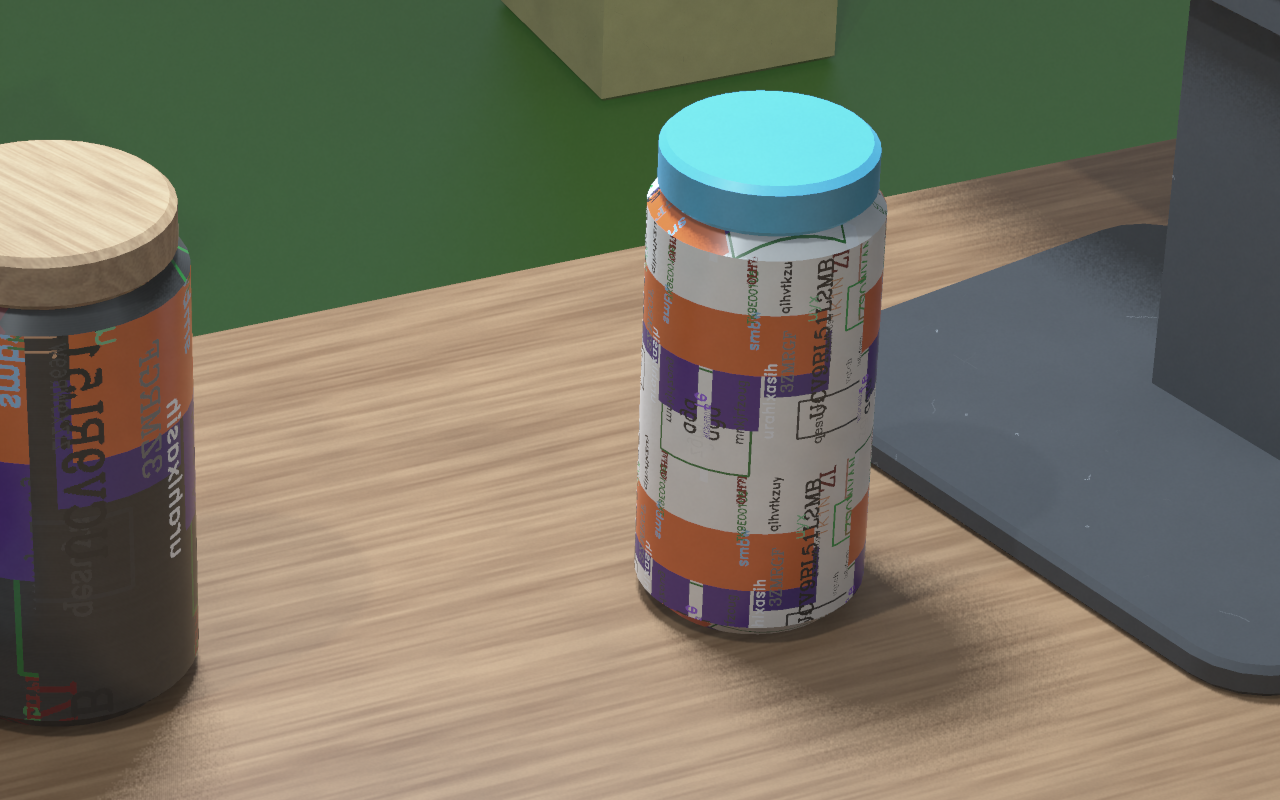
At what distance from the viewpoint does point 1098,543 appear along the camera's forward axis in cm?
129.6

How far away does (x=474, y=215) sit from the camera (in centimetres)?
336.0

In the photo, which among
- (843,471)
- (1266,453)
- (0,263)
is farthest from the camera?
(1266,453)

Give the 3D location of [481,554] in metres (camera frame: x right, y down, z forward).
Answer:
(-0.045, 0.044, 1.300)

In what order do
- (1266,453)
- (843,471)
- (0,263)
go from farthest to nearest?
1. (1266,453)
2. (843,471)
3. (0,263)

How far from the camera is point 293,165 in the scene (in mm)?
3419

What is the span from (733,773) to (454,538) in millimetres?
137

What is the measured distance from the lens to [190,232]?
3.324 m

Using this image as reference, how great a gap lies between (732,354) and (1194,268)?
0.189 meters

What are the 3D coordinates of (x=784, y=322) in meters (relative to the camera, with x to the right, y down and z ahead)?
(0.038, -0.021, 1.211)

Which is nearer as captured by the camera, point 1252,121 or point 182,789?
point 182,789

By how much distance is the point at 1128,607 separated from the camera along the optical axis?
1.269 metres

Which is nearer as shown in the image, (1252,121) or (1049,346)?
(1252,121)

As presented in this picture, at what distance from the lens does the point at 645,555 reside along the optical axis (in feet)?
4.168

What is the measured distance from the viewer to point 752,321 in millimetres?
1211

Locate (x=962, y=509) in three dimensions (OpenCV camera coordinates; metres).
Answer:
(0.093, 0.032, 1.316)

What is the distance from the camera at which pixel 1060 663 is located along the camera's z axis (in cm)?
126.0

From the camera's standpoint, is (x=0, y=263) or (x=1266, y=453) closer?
(x=0, y=263)

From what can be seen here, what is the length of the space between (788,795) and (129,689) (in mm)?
177

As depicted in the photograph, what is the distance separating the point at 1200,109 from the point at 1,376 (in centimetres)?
37.0

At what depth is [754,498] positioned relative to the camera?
1.239 m

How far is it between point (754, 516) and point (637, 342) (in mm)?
175

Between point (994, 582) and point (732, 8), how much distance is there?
226.8 cm
